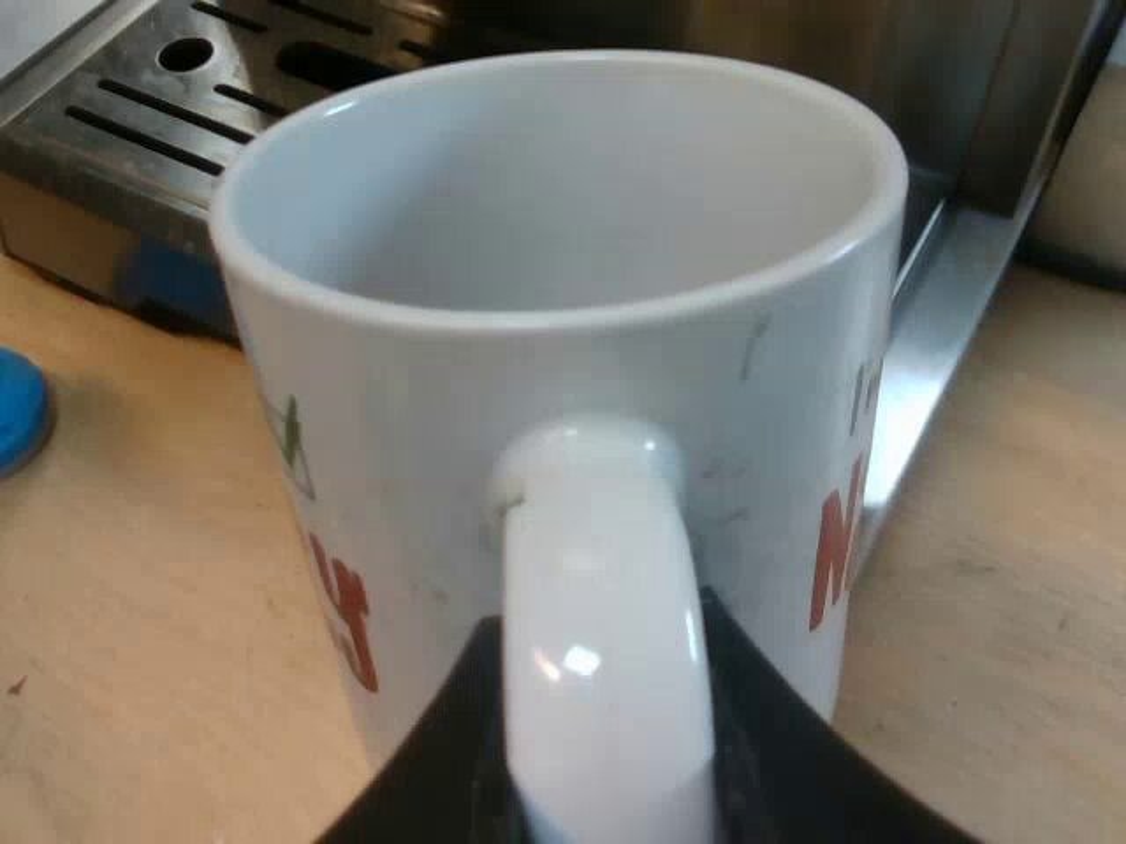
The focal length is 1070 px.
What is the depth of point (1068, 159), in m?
0.349
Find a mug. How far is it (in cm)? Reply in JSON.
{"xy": [533, 394], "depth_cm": 10.4}
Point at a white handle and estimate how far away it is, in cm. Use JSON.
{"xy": [607, 693], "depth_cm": 8.3}
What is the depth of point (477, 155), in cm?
16.4
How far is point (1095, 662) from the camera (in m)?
0.300
